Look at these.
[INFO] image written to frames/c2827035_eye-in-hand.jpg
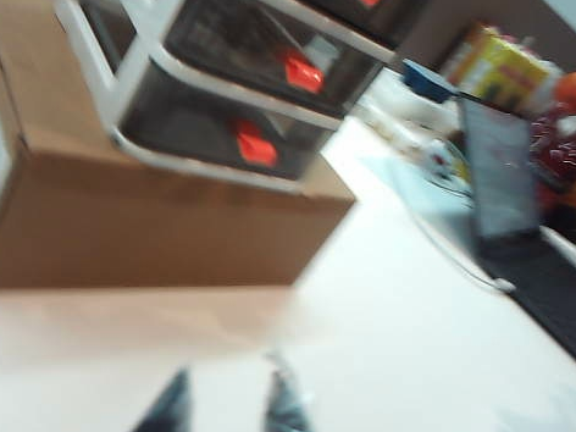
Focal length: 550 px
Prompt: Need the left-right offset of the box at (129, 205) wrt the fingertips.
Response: About 7.6 centimeters left, I think.

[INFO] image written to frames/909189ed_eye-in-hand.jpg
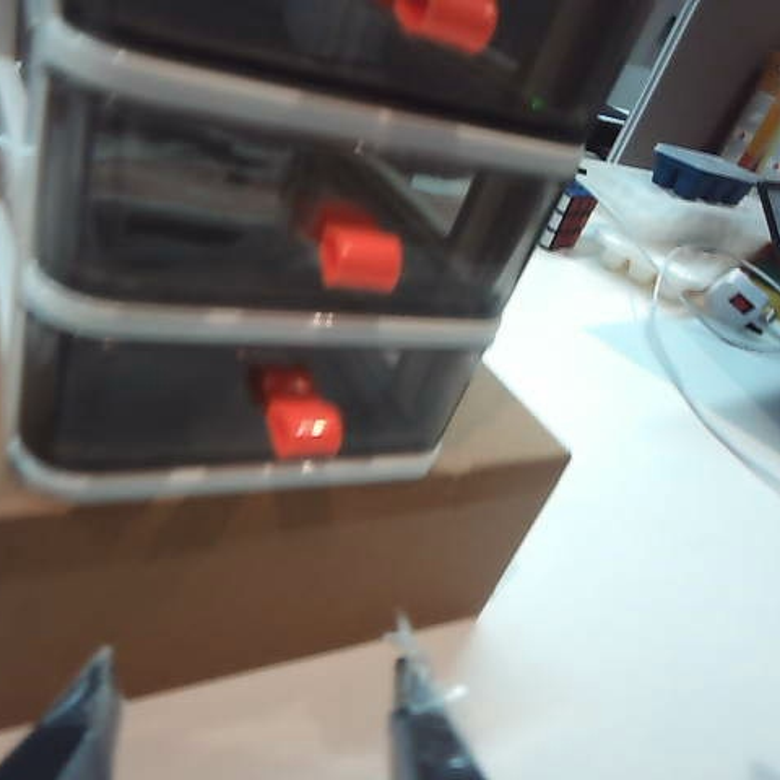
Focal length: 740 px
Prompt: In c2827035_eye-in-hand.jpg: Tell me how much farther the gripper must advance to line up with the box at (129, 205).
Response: Something like 18.4 centimeters.

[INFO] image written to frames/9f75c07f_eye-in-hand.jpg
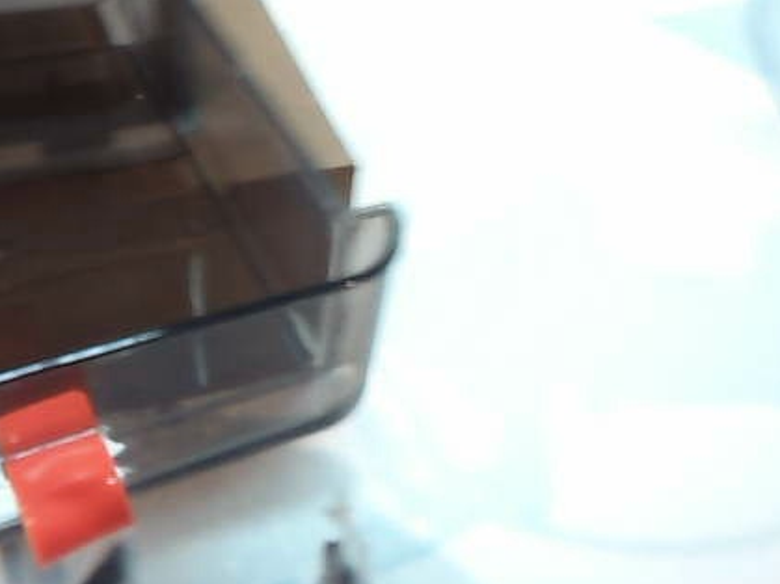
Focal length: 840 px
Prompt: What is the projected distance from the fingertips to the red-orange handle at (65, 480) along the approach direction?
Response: About 2.7 centimeters, forward only.

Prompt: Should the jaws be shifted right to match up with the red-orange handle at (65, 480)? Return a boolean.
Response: False

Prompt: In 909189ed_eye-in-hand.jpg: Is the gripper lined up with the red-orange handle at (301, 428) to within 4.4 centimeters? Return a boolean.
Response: True

